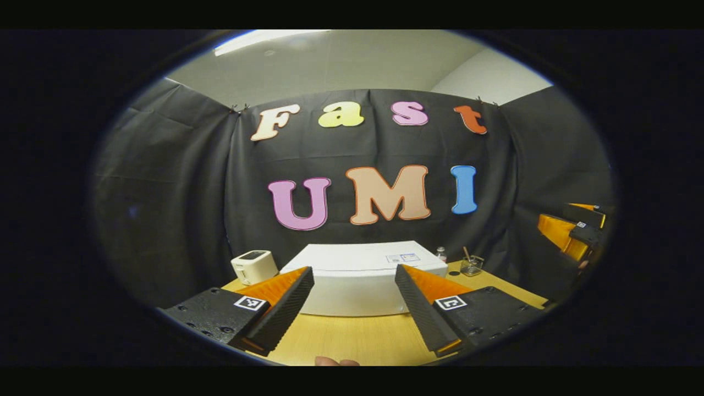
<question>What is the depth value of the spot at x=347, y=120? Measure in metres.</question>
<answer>0.782 metres</answer>
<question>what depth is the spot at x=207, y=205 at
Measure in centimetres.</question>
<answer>69.4 centimetres</answer>
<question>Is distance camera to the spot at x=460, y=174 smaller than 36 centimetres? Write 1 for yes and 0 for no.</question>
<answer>0</answer>
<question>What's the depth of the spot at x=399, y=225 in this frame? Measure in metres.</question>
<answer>0.769 metres</answer>
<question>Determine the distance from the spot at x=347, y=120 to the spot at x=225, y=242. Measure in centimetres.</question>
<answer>100.5 centimetres</answer>
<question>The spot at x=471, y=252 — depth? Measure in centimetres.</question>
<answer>73.9 centimetres</answer>
